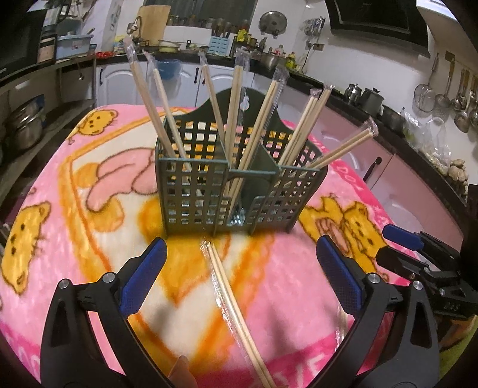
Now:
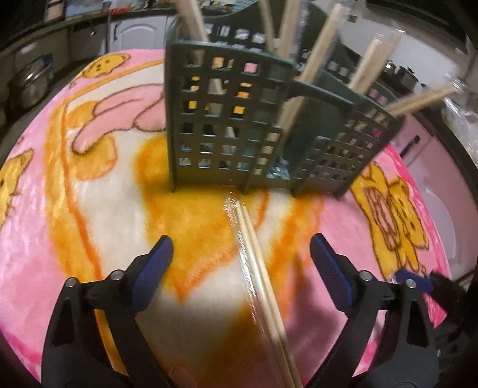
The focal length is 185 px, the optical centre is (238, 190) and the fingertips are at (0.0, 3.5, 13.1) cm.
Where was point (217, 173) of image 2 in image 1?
[194, 225]
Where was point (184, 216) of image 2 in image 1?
[175, 254]
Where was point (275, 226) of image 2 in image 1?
[235, 257]
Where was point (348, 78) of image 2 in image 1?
[287, 139]
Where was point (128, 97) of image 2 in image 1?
[123, 162]
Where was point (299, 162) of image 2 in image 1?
[248, 213]
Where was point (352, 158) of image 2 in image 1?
[288, 204]
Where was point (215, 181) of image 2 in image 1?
[193, 230]
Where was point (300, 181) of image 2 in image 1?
[252, 225]
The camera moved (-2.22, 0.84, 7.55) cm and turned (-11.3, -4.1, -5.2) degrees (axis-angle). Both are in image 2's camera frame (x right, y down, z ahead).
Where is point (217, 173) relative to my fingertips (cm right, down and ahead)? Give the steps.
In image 1: (194, 225)
Lens distortion: too large to triangulate
Depth ≈ 13.7 cm
Right of the camera = (x - centre x) · depth / focal length = (217 - 238) · 13.7 / 185 = -1.6 cm
Down from the camera = (y - centre y) · depth / focal length = (173 - 190) · 13.7 / 185 = -1.3 cm
From the fingertips = (right, down, depth) - fingertips = (-1.6, -1.3, 13.7) - (0.0, 3.5, 13.1) = (-1.6, -4.8, 0.6) cm
Between the fingers? no
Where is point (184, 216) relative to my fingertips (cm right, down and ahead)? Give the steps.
In image 1: (175, 254)
Lens distortion: small
With the camera's turn undone = (175, 254) rotated by (11.3, 4.1, 5.2) degrees = (188, 209)
Disparity in y = 209 - 216 = -7 px, too small to triangulate
Depth ≈ 12.8 cm
Right of the camera ≈ -3.9 cm
Down from the camera ≈ 1.9 cm
From the fingertips = (right, down, depth) - fingertips = (-3.9, 1.9, 12.8) - (0.0, 3.5, 13.1) = (-3.9, -1.6, -0.3) cm
Between the fingers? maybe
